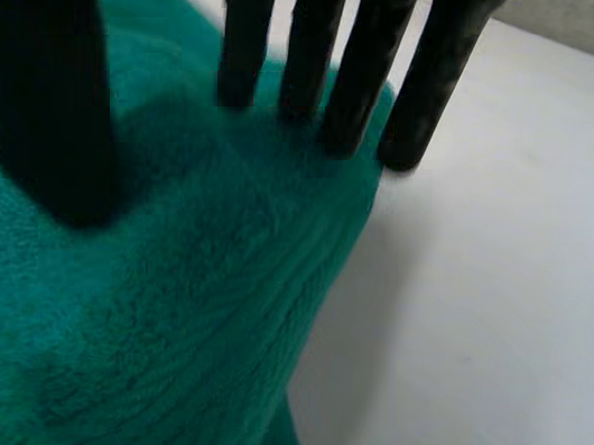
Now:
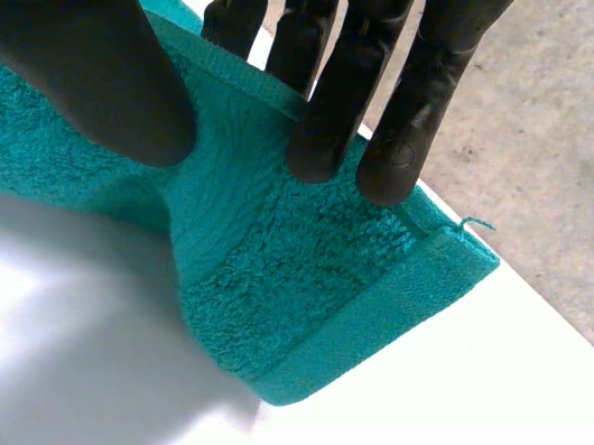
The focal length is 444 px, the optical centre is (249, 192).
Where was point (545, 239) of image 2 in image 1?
out of view
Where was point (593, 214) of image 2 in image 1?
out of view
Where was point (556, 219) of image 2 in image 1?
out of view
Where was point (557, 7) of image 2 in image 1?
out of view
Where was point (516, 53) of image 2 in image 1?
out of view
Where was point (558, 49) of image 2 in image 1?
out of view
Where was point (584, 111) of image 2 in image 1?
out of view
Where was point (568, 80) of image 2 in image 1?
out of view
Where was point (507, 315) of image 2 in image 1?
out of view
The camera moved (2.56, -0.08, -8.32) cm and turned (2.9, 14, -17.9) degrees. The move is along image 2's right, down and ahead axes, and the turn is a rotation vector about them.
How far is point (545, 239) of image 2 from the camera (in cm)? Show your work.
Same point in image 1: out of view, so can't triangulate
Depth by eye ~ 60.1 cm
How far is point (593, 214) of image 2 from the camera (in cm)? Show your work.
Same point in image 1: out of view, so can't triangulate
Depth by eye ~ 56.6 cm
